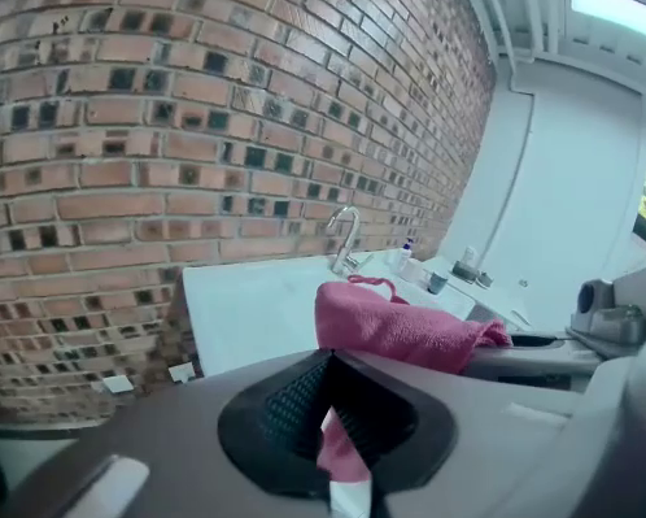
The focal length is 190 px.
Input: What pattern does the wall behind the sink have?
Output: Bricks with scattered dark patches
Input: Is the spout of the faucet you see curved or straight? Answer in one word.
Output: Curved
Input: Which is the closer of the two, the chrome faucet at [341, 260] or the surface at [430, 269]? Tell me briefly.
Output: It looks like the chrome faucet at [341, 260] is nearer.
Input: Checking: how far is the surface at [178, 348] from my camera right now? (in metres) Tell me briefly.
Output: Roughly 0.516 metres from the viewpoint.
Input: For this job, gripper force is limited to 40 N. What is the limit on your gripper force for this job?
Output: My gripper force is limited to 40 N.
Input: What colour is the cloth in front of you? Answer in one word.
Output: Pink
